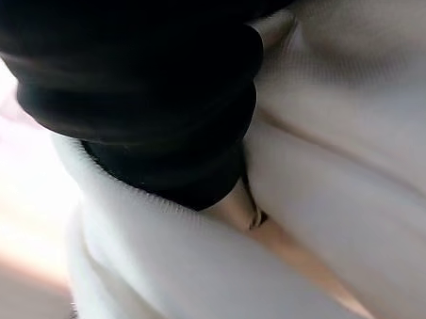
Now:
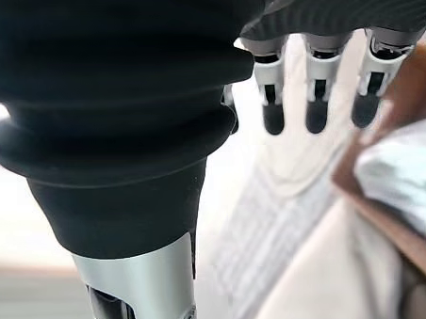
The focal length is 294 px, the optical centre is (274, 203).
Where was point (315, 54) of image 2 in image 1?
moved
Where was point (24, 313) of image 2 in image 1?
out of view
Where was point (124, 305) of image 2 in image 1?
moved
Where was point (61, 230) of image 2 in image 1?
on the gripper
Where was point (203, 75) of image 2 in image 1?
on the gripper
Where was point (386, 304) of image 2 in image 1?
out of view
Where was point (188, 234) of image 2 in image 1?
on the gripper
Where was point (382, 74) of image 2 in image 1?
moved
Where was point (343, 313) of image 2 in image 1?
out of view
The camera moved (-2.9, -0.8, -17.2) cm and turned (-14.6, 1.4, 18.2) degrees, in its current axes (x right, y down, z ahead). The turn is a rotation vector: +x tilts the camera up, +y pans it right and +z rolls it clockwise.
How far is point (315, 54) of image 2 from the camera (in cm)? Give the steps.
Match in image 1: it moved, so can't triangulate
Depth ≈ 13.2 cm
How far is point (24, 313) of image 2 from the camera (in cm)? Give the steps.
Match in image 1: out of view, so can't triangulate
Depth ≈ 193.9 cm
